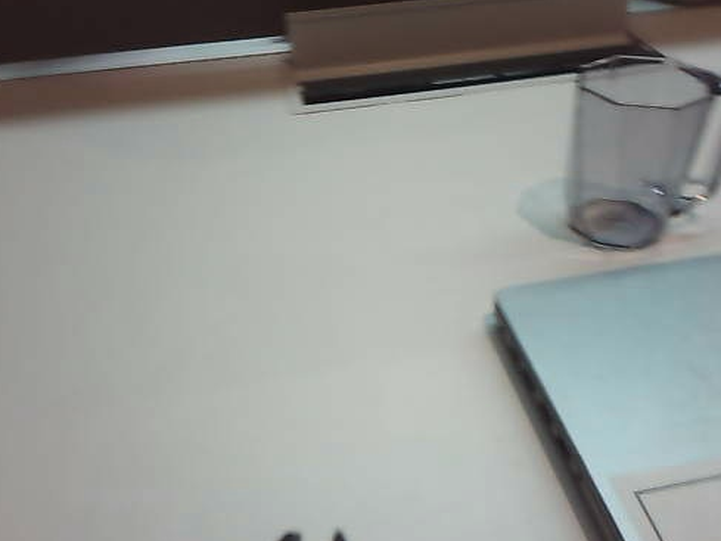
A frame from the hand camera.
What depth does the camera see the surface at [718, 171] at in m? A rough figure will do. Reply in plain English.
Somewhere near 0.50 m.

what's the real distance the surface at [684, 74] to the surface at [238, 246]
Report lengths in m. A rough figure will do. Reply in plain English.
Estimated: 0.31 m.

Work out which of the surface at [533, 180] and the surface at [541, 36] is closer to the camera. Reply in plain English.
The surface at [533, 180], it seems.

